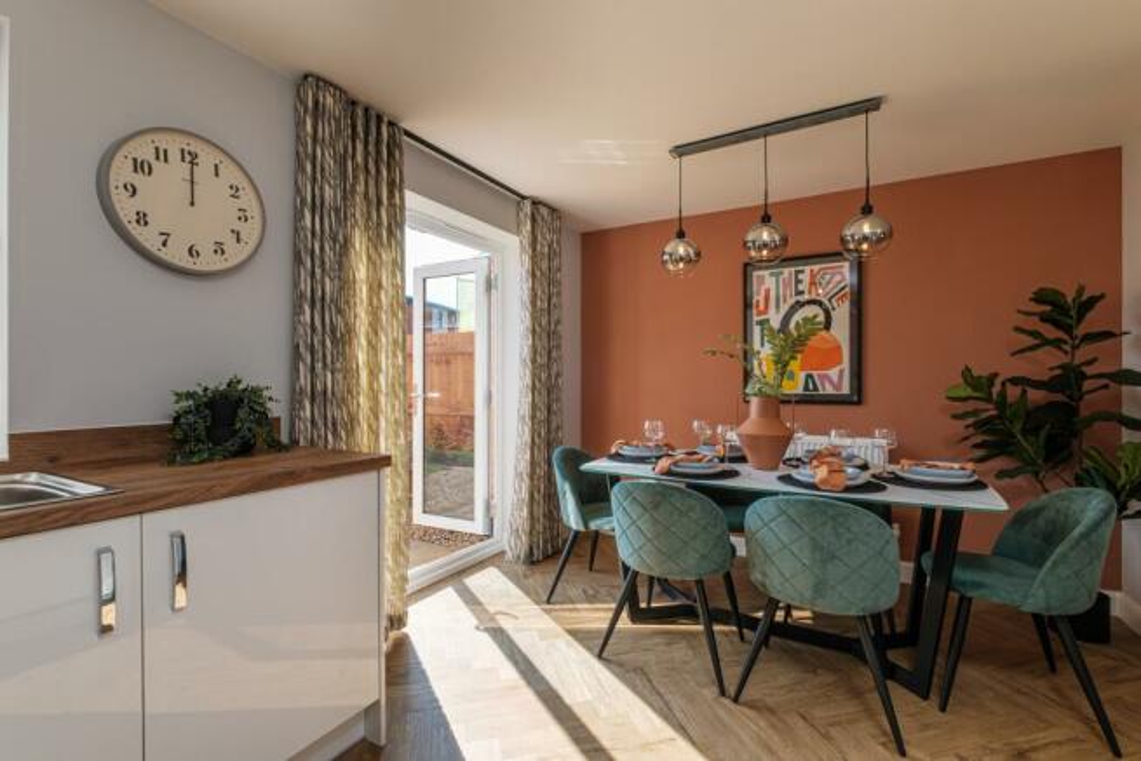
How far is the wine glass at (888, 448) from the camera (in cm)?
264.3
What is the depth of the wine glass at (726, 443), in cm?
289.3
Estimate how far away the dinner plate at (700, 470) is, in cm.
246.3
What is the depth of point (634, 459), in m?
2.810
